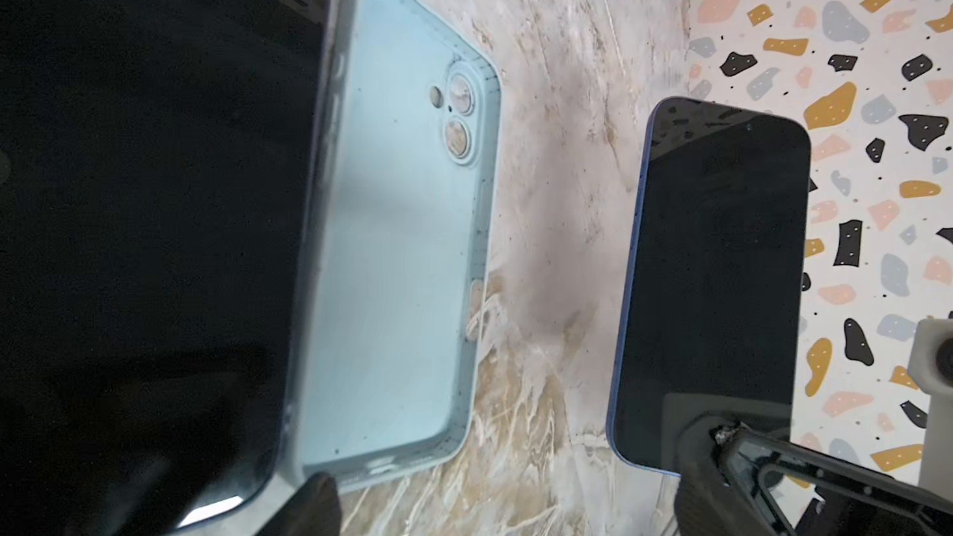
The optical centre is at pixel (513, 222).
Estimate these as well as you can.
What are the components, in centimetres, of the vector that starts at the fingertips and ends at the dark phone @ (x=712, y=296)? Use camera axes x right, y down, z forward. (8.5, -3.2, 8.6)
